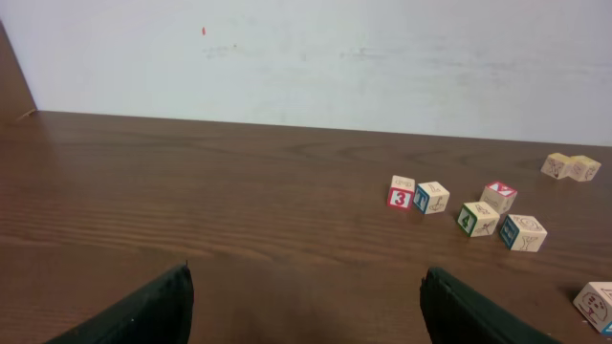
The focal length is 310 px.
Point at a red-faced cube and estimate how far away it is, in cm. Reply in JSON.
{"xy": [500, 196], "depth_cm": 39.7}
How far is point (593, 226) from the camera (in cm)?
39.5
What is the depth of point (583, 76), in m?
0.56
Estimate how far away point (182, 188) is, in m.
0.42
